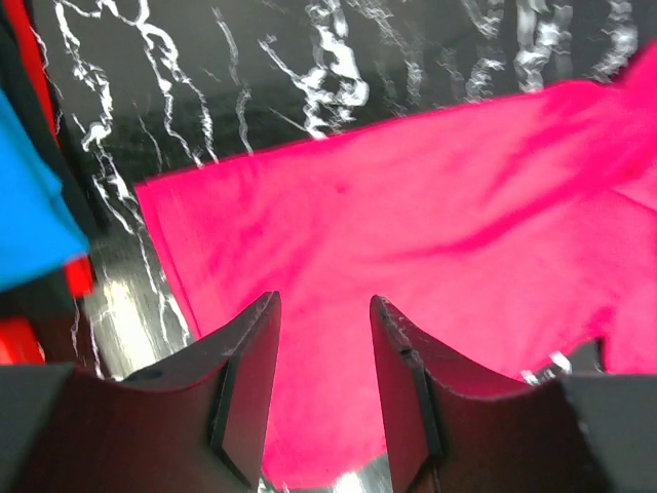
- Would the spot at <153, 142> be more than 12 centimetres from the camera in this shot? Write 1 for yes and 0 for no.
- 1
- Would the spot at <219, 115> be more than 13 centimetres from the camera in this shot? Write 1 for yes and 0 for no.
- 1
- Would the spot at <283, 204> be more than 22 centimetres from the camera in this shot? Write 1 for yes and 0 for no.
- 1
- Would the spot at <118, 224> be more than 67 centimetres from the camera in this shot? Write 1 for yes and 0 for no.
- 0
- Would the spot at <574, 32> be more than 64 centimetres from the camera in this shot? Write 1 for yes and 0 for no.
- 0
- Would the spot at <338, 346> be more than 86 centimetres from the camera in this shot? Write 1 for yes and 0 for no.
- 0
